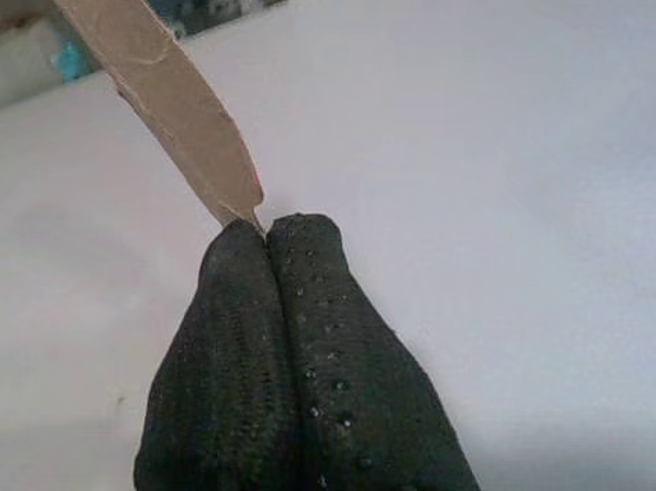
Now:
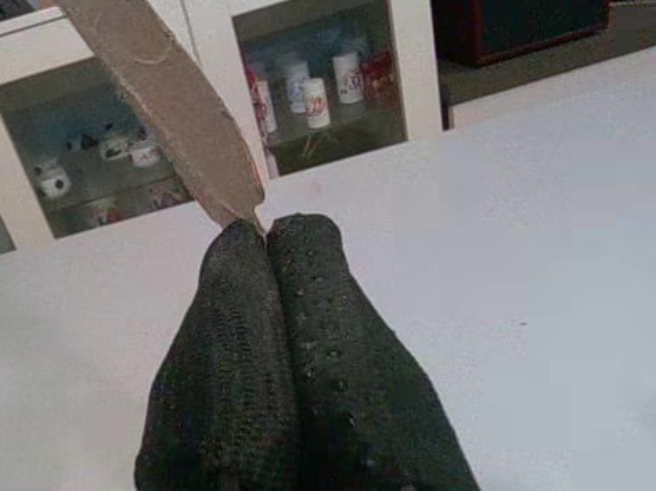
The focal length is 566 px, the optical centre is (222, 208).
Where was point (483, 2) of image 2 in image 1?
out of view
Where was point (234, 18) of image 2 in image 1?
out of view
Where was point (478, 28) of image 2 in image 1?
out of view
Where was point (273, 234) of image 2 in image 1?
on the gripper
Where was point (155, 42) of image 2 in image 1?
moved
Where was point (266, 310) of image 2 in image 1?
on the gripper
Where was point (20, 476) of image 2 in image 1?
hidden
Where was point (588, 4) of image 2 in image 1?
out of view
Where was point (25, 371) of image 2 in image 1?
hidden
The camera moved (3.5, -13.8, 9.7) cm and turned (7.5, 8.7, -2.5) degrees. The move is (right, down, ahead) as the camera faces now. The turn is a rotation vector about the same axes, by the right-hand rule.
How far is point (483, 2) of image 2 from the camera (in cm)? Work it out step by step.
In image 1: out of view, so can't triangulate
Depth by eye ≈ 87.4 cm
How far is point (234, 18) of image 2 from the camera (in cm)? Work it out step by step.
In image 1: out of view, so can't triangulate
Depth by eye ≈ 82.5 cm
